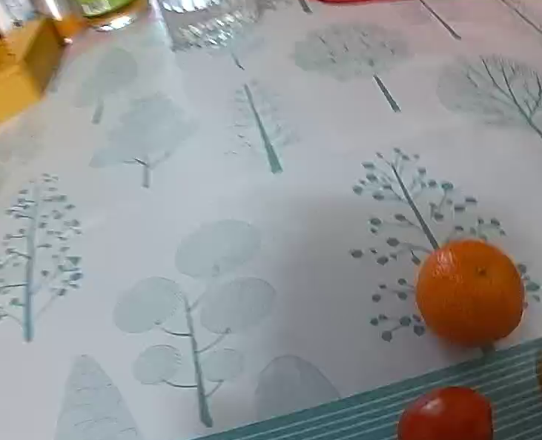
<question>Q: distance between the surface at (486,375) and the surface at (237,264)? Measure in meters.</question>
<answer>0.129</answer>
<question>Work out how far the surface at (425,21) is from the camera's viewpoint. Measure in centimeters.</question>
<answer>34.4</answer>
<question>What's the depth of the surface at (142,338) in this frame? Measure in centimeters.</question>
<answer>21.3</answer>
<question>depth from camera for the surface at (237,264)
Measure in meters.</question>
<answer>0.227</answer>
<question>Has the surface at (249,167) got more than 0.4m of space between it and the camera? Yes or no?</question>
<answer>No.</answer>
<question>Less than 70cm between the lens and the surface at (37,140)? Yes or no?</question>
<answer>Yes.</answer>
